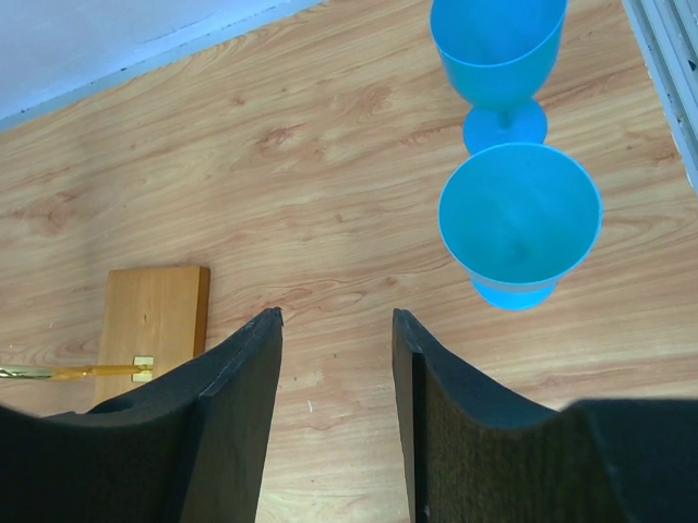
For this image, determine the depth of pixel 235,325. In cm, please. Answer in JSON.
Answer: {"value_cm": 47.9}
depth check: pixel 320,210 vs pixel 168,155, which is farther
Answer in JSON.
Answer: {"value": "pixel 168,155"}
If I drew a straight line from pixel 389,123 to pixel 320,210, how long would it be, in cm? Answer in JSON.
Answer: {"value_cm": 11.2}
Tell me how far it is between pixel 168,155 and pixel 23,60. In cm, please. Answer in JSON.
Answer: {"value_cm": 23.6}
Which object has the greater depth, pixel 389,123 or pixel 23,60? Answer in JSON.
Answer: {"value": "pixel 23,60"}
